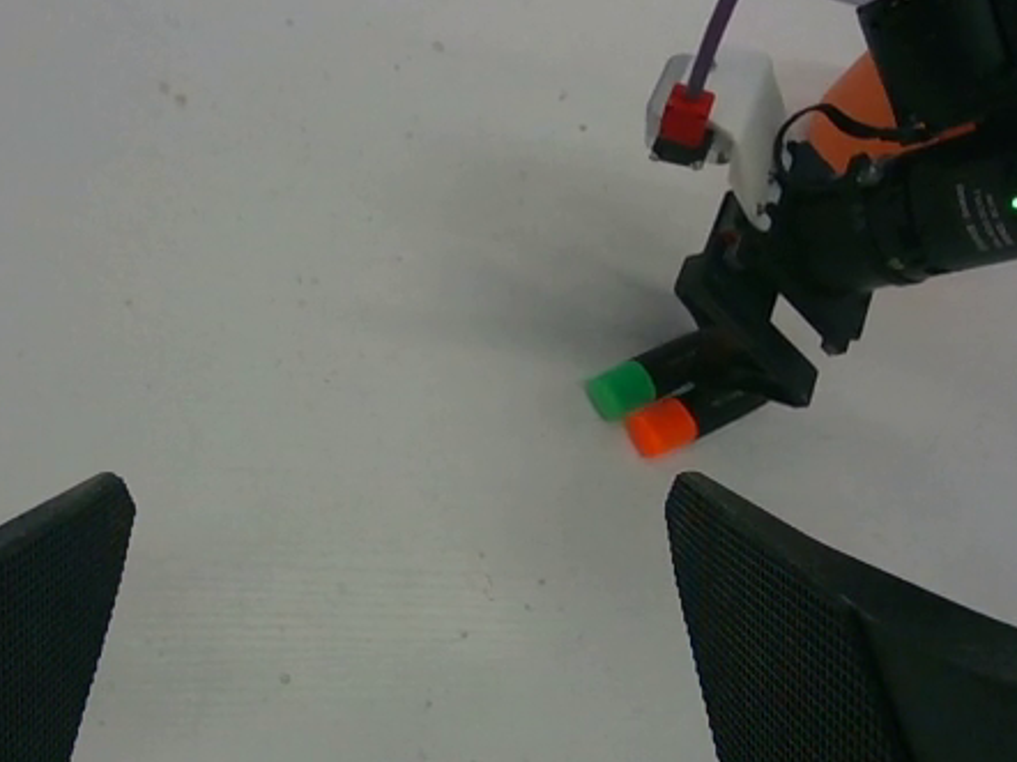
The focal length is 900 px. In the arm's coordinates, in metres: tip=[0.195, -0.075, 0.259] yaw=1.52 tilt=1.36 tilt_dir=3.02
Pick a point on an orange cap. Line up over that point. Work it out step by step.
Orange cap: pixel (661, 427)
Spot straight below the gripper: (205, 739)
Gap right in the picture: about 0.222 m
Gap up in the picture: about 0.168 m
Picture right, in the arm's axes = (cos(yaw), sin(yaw)) = (cos(1.52), sin(1.52)) = (0.051, 0.999)
Picture up, in the arm's axes = (-sin(yaw), cos(yaw)) = (-0.999, 0.051)
Move = gap right * picture right + gap up * picture up = 0.222 * (0.051, 0.999) + 0.168 * (-0.999, 0.051) = (-0.157, 0.230) m
Target = tip + move = (0.195, -0.075) + (-0.157, 0.230) = (0.038, 0.155) m
Distance to move = sqrt((-0.157)^2 + 0.230^2) = 0.278 m
Already lined up (within 0.02 m)? 0.278 >= 0.02, so no
